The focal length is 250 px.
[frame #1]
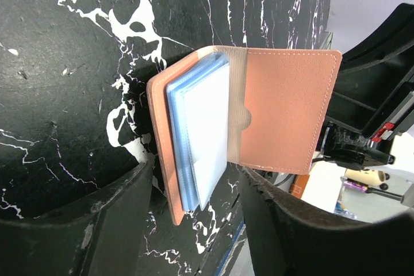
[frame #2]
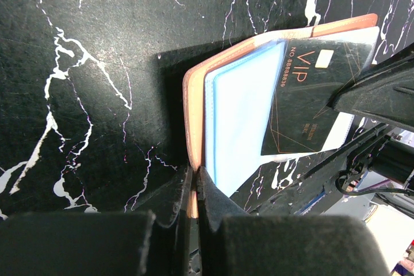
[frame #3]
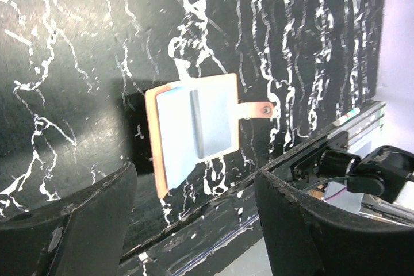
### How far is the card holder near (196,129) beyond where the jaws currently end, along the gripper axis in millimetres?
117 mm forward.

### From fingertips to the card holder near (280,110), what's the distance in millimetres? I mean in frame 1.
Around 79 mm to the card holder near (280,110).

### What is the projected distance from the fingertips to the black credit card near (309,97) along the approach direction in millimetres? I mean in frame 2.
About 45 mm.

